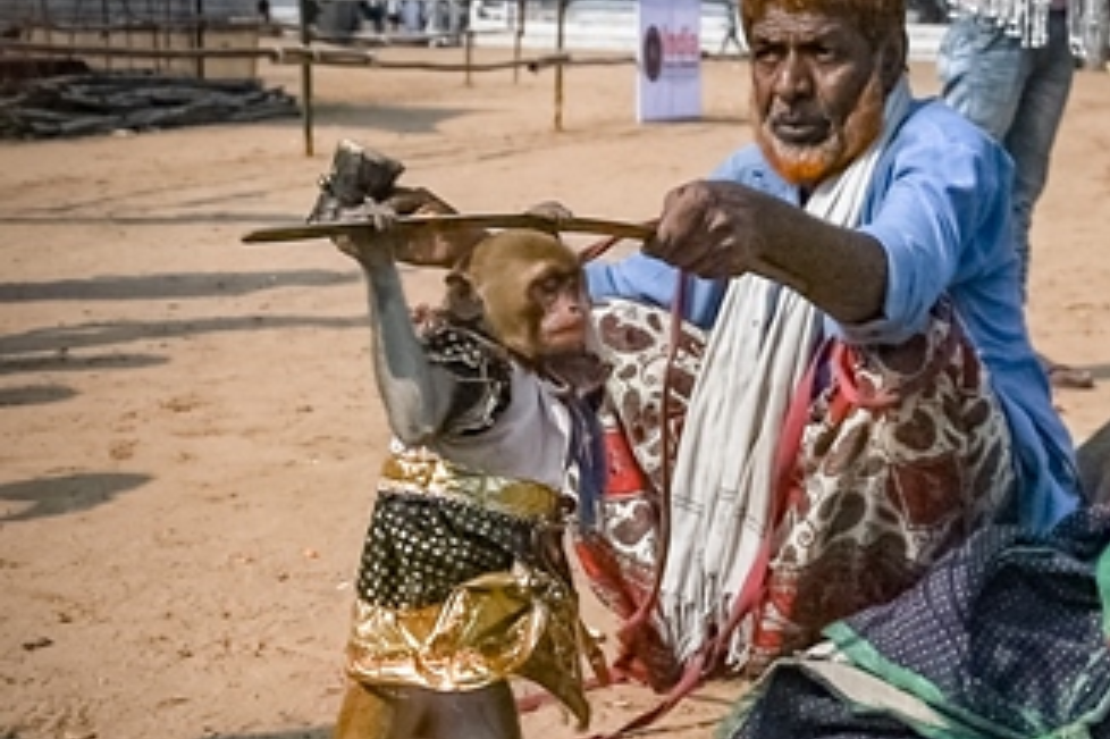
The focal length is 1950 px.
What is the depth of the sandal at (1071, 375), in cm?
681.6
